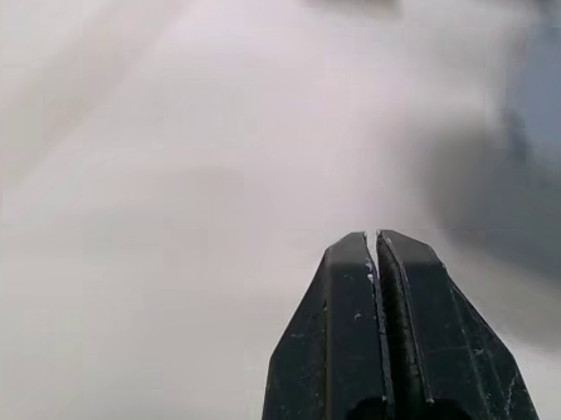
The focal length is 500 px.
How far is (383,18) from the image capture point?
0.255 meters

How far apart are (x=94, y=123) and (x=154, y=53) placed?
50 mm

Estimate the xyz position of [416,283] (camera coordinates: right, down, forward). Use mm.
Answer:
(20, 11, 71)

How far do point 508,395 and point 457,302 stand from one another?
0.014 m

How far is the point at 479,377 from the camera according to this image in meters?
0.058

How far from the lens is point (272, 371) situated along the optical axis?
2.51 inches

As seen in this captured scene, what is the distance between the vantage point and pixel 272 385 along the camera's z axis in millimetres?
62

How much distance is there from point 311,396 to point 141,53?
218 millimetres

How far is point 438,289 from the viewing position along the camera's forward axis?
0.228ft

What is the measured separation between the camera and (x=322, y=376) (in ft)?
0.202

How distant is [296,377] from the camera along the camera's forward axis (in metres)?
0.062

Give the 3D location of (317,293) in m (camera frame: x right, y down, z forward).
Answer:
(0.006, 0.013, 0.074)

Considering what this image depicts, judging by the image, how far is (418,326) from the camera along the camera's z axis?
64 millimetres

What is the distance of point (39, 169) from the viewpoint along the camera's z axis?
20.1 centimetres

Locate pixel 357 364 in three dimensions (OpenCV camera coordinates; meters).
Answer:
(0.010, 0.019, 0.061)
